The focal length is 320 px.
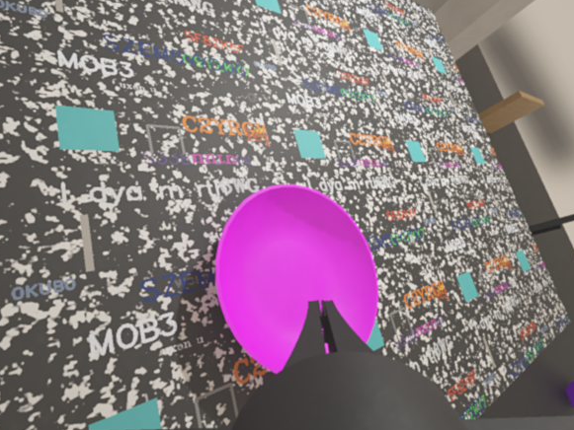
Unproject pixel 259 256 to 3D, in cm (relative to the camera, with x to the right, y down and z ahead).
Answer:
(-2.7, 4.1, 31.2)

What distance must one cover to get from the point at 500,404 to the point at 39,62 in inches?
100.29

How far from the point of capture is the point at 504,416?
185.6 centimetres

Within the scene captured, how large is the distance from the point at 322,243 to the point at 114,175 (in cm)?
21.3

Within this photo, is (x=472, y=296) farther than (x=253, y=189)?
Yes

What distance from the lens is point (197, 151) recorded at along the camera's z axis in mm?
320

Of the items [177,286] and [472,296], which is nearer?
[177,286]

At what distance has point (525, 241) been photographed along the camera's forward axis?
0.665 m

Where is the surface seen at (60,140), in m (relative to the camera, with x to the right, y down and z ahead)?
(-0.180, -0.060, 0.260)

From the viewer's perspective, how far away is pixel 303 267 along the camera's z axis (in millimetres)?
335

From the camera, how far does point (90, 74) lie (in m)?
0.290

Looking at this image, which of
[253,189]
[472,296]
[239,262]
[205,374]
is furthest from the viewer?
[472,296]

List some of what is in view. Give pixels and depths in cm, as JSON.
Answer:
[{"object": "bowl", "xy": [291, 269], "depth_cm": 32.7}]

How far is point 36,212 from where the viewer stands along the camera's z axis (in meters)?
0.236

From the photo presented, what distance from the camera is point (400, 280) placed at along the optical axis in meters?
0.414

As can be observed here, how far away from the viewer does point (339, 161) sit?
16.91 inches

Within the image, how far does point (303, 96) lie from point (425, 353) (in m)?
0.375

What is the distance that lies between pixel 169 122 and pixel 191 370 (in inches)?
8.88
